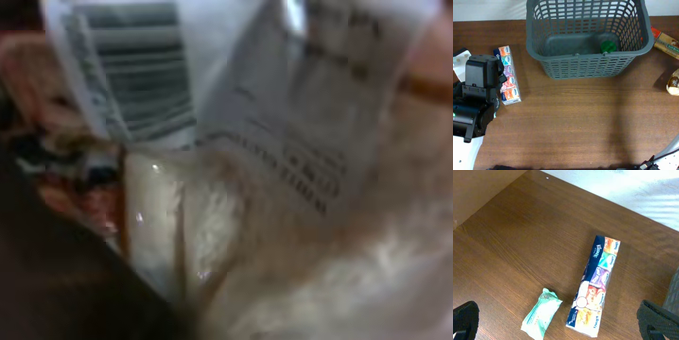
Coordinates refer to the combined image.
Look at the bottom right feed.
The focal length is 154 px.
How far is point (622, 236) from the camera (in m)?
0.52
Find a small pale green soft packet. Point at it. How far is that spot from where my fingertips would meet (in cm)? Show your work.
Where the fingertips would meet: at (562, 309), depth ≈ 9.5 cm
Small pale green soft packet: at (541, 321), depth ≈ 37.7 cm
Forward = object depth - fingertip depth = 37.7 - 9.5 = 28.2 cm
Right of the fingertips ≈ -5.5 cm
Down from the fingertips ≈ 12.7 cm
Distance = √(forward² + right² + down²) = √(28.2² + (-5.5)² + 12.7²) = 31.4 cm
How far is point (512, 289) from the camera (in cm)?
44.3
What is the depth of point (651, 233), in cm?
52.6
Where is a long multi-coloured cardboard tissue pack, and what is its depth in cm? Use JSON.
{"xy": [594, 285], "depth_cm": 38.1}
